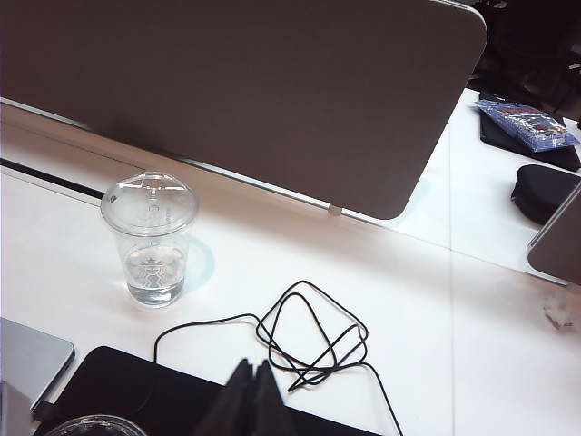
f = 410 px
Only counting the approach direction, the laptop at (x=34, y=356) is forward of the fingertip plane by 21.4 cm.
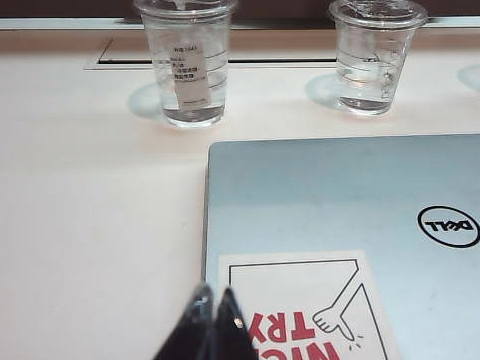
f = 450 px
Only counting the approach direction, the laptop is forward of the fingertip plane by 17.9 cm.
